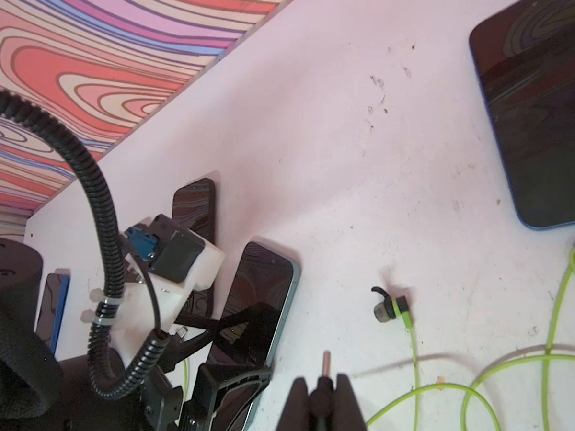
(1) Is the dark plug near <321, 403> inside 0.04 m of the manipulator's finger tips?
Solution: Yes
